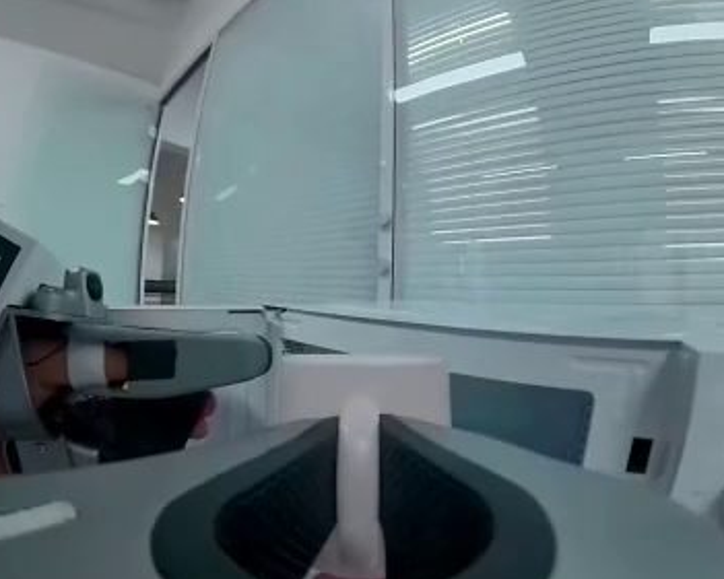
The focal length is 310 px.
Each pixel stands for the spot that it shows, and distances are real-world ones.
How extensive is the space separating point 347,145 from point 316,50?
449 millimetres

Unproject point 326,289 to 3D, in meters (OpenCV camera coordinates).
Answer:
(-0.089, 0.000, 0.783)

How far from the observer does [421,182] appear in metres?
0.613

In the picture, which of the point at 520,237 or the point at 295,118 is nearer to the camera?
the point at 520,237

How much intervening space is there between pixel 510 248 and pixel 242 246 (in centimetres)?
89.5

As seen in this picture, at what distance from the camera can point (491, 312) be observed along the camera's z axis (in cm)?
52.5

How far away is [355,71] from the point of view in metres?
0.741

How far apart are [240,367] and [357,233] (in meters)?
0.590

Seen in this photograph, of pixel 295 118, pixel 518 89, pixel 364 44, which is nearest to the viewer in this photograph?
pixel 518 89

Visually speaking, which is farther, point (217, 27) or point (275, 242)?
point (217, 27)

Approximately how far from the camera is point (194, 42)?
1712 millimetres

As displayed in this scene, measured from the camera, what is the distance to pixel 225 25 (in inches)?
56.10

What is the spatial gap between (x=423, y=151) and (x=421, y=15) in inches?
15.81

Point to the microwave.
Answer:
(576,398)

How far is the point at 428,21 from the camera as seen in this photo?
60.5cm

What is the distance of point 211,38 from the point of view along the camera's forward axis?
1.517 meters

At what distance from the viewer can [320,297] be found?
0.796 metres

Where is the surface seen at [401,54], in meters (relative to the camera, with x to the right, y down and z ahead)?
(0.094, -0.578, 0.644)
